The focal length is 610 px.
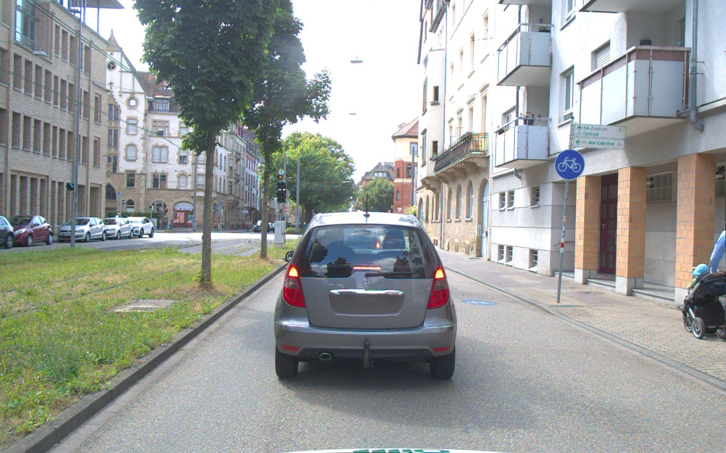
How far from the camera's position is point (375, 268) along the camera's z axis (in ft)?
18.3

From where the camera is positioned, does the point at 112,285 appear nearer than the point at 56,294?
No

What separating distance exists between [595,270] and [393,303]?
15.2m

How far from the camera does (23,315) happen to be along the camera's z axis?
884cm

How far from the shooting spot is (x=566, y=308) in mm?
11758

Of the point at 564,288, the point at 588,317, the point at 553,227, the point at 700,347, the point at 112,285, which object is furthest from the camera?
the point at 553,227

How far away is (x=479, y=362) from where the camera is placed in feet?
21.7

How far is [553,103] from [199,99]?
12.1 m

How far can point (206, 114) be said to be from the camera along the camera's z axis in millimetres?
11232

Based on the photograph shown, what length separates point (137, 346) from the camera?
6541mm

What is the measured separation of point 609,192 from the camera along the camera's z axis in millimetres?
18659

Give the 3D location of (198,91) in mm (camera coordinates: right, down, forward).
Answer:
(-3133, -2294, 11205)

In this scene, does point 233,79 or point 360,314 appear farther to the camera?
point 233,79

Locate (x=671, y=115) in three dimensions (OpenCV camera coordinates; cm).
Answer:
(574, -194, 1157)

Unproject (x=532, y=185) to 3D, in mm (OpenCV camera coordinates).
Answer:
(5663, -1226, 21161)

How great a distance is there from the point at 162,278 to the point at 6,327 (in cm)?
699

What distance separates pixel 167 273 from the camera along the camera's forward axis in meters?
15.7

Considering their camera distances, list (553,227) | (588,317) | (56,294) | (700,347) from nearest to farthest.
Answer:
(700,347)
(588,317)
(56,294)
(553,227)

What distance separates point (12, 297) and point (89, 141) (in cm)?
3958

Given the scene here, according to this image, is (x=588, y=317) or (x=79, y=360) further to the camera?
(x=588, y=317)

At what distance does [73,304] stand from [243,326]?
3.25 m

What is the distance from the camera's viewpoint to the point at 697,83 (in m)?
11.2

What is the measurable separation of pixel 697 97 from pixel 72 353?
432 inches
